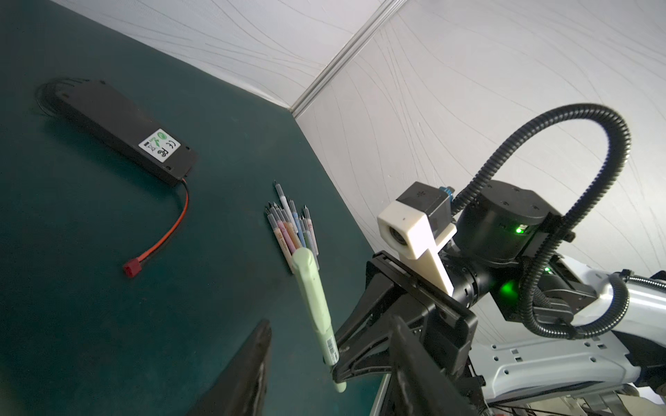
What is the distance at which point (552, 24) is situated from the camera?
552mm

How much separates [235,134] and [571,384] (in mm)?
691

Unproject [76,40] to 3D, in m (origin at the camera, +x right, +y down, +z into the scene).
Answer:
(-0.357, -0.211, 0.329)

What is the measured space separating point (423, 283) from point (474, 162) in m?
0.560

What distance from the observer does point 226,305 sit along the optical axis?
290mm

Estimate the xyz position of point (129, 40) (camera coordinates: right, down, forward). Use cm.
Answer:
(-35.0, -26.2, 40.8)

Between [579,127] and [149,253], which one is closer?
[149,253]

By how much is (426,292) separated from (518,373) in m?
0.307

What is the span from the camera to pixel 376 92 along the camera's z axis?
74.4 centimetres

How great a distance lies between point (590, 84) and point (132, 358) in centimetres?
91.1

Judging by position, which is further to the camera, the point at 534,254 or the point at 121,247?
the point at 121,247

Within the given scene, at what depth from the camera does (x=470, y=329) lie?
0.553 ft

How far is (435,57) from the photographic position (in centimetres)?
66.6

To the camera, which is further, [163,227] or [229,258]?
[229,258]

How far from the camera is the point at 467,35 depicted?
0.629 metres

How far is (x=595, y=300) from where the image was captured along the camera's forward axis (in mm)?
228

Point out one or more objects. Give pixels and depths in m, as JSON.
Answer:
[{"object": "pen", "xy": [313, 299], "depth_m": 0.129}]

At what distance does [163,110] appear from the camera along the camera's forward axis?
384 mm
